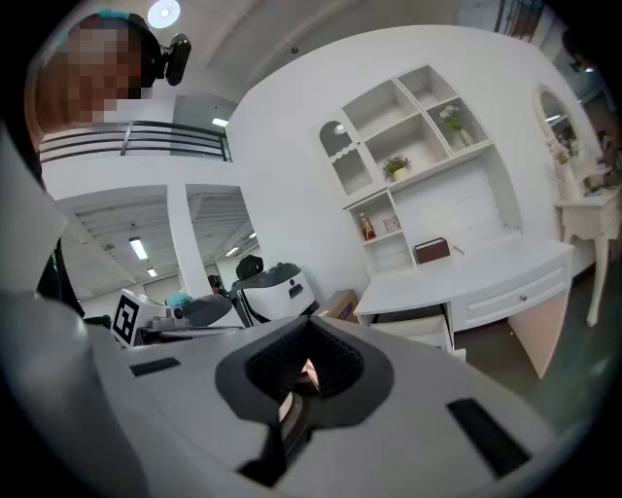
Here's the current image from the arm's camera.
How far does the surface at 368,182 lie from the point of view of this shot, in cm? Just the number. 79.1
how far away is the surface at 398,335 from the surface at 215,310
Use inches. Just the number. 35.1
